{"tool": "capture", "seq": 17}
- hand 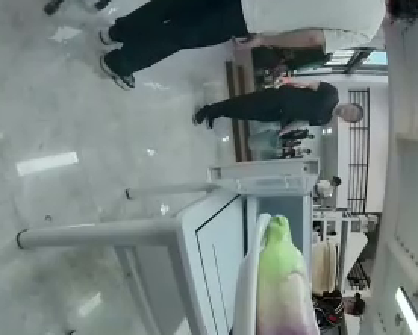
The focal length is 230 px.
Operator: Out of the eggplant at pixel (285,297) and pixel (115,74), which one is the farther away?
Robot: Pixel (115,74).
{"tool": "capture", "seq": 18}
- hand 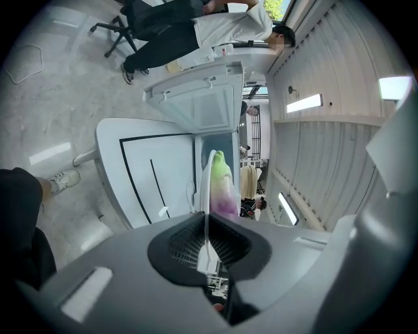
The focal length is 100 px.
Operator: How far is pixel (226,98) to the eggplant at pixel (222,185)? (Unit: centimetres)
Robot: Around 22.1 cm.
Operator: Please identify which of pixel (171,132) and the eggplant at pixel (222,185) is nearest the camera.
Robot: The eggplant at pixel (222,185).
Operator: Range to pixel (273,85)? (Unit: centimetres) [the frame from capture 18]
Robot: Around 251.9 cm.
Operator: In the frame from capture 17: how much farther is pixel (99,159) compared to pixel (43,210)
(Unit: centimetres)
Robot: Around 33.9 cm.
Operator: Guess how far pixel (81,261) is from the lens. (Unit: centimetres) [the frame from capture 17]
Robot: Around 97.7 cm.
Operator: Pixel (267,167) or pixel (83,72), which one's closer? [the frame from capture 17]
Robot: Pixel (267,167).
